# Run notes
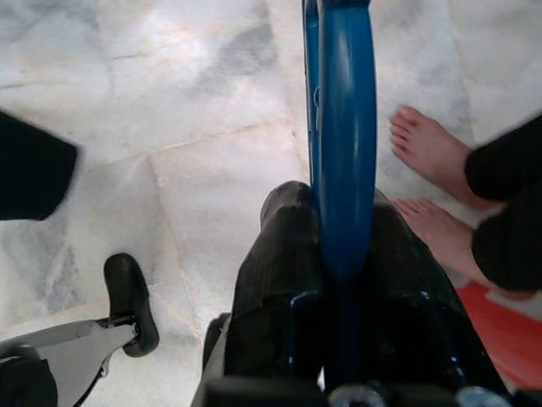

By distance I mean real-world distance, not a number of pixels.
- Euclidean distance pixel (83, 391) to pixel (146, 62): 54.4 centimetres
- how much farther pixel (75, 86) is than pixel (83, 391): 25.9 centimetres
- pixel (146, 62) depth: 64.8 centimetres
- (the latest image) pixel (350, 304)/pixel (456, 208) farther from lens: pixel (456, 208)
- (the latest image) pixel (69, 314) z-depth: 64.0 centimetres
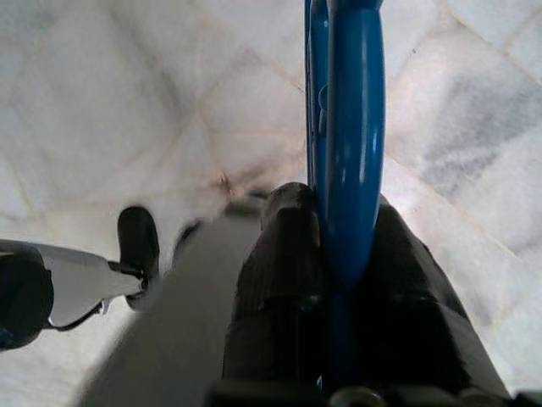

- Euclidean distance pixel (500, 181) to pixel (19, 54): 89.6 centimetres
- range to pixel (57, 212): 63.3 centimetres
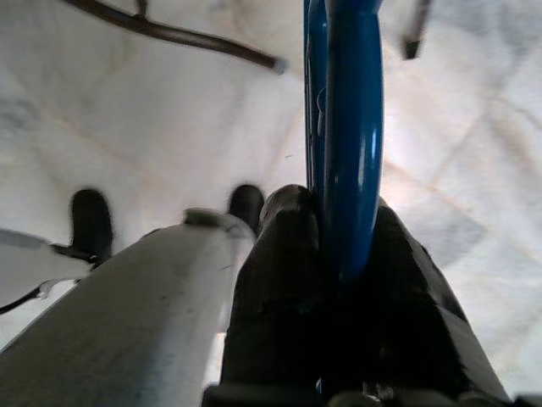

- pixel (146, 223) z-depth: 59.5 centimetres
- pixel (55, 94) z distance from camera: 58.4 centimetres
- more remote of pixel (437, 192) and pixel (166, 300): pixel (437, 192)
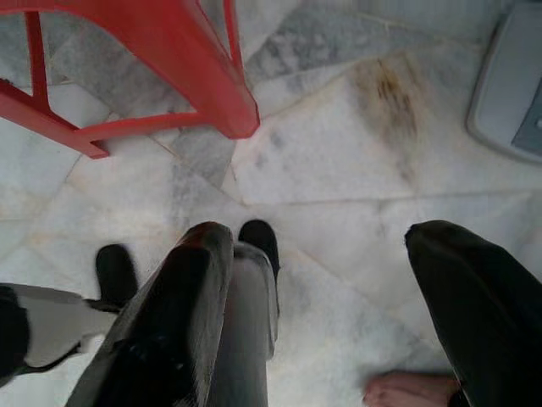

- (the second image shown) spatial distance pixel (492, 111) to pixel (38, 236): 85.8 centimetres
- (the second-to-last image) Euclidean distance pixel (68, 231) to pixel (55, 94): 23.4 centimetres
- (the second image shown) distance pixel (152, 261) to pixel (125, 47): 38.5 centimetres
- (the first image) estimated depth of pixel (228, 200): 64.2 centimetres
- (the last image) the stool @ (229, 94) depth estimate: 46.1 centimetres
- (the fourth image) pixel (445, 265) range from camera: 8.0 centimetres
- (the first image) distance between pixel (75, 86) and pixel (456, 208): 75.4 centimetres
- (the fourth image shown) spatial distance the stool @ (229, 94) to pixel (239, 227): 27.0 centimetres
